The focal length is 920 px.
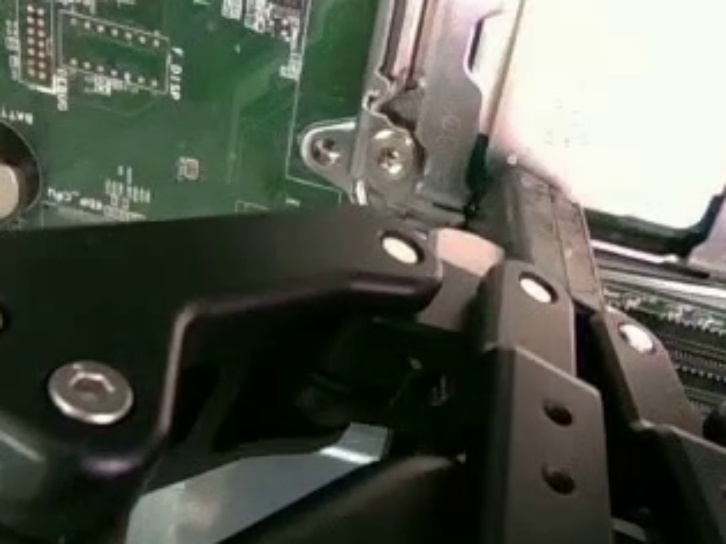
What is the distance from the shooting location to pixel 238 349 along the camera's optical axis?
98 mm

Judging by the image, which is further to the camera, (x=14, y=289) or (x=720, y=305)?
(x=720, y=305)

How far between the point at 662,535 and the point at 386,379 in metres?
0.038

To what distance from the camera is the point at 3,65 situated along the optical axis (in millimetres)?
177

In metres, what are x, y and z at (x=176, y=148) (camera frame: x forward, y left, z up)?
(0.177, 0.035, 0.023)

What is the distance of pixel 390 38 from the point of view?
0.493ft

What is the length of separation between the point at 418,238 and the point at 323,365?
0.022 meters

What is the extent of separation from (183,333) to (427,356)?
35 mm

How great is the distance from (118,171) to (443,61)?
2.79 inches

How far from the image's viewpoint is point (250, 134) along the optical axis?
172mm

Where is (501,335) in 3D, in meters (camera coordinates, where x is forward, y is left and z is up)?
(0.105, -0.016, -0.007)

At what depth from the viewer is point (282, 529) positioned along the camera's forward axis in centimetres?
7.7

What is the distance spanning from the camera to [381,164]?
0.161 meters

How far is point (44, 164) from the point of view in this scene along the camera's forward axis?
0.611 feet

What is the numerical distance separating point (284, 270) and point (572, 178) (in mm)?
70

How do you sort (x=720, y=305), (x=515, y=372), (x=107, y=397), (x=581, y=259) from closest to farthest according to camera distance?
(x=107, y=397)
(x=515, y=372)
(x=581, y=259)
(x=720, y=305)

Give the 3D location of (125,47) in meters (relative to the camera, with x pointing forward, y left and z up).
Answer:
(0.169, 0.042, 0.040)

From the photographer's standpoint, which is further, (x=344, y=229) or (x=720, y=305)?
(x=720, y=305)

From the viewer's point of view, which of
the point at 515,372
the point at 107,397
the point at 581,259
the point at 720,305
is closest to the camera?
the point at 107,397

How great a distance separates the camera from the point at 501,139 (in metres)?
0.153

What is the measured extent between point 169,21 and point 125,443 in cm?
10.9

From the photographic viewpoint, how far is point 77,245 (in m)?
0.091

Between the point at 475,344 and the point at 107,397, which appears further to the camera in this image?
the point at 475,344
